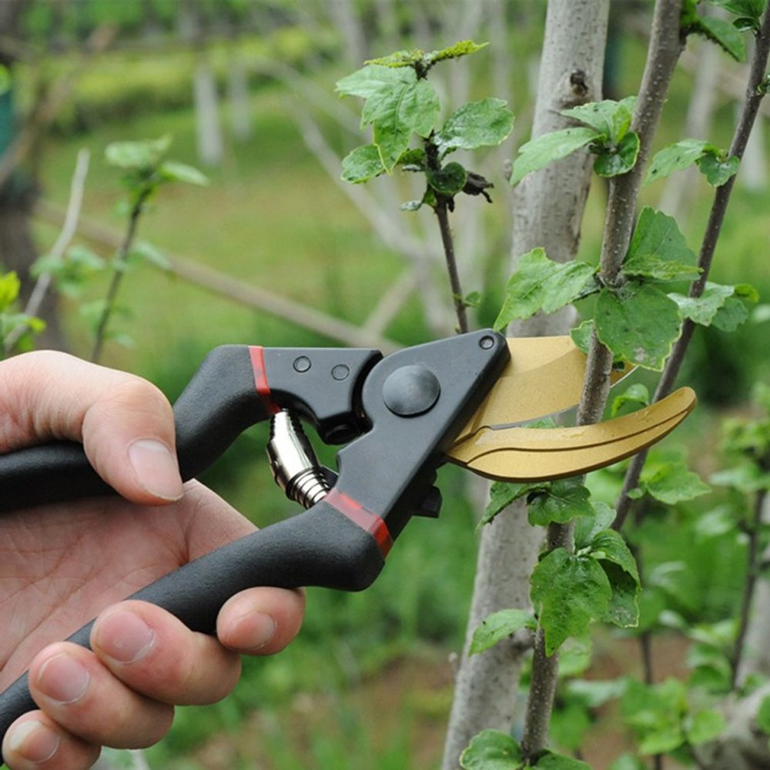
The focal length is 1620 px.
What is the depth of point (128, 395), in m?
1.096
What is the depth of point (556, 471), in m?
0.988
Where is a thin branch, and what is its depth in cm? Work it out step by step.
Pixel: (232, 286)
Endpoints: (35, 209), (398, 348)
Span in the image = √((398 - 35)² + (348 - 209)²) = 389 px
Actual span ≈ 45.0 cm
Distance from the camera = focal length · actual span / span in the image = 1620 · 45.0 / 389 = 187.4 cm
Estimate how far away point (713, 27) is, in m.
0.945
